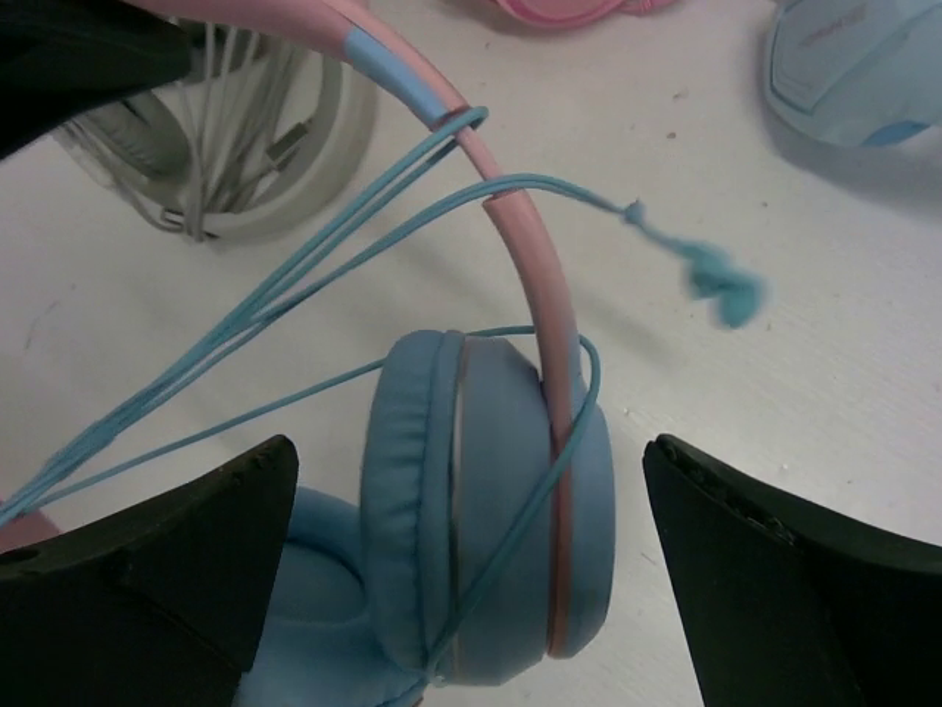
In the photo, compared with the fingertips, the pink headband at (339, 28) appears higher.
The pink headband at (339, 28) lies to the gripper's left.
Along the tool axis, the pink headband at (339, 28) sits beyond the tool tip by 3.2 cm.
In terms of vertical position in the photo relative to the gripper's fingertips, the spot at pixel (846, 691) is further down.
